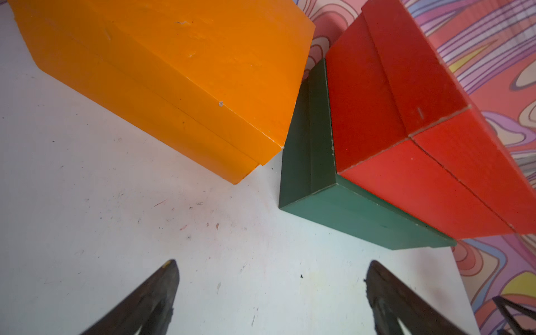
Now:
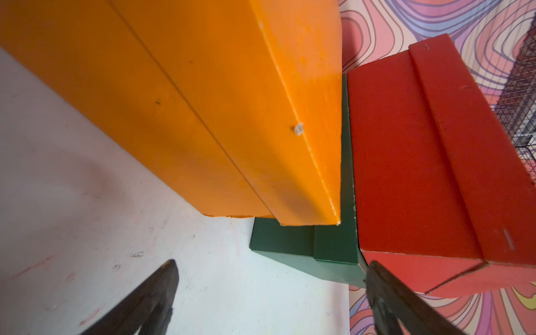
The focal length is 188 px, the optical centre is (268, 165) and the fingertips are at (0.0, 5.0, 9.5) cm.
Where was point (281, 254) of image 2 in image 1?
[296, 202]
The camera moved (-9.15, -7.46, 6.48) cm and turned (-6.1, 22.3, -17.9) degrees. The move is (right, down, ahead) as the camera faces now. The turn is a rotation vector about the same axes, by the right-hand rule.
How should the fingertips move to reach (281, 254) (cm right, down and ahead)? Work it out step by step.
Match in image 1: (296, 202)
Lens distortion: small
Without the rotation = (296, 202) rotated by (6.1, -22.3, 17.9) degrees = (213, 178)
Disparity in y = 178 − 254 = -76 px
Pixels from centre = 178 − 165 = 13 px
Depth = (focal length × move down − pixels from centre × move ahead) ÷ disparity = (188 × (-7.46) − 13 × 6.48) ÷ (-76) = (-1402.48 − 84.24) ÷ (-76) = -1486.72 ÷ (-76) = 19.6 cm
Right of the camera ≈ 1.4 cm
Down from the camera ≈ 8.7 cm
Offset = (right, down, depth) − fingertips = (1.4, 8.7, 19.6) − (0.0, 5.0, 9.5) = (1.4, 3.7, 10.1) cm
Would closing now pinch that exact spot? no
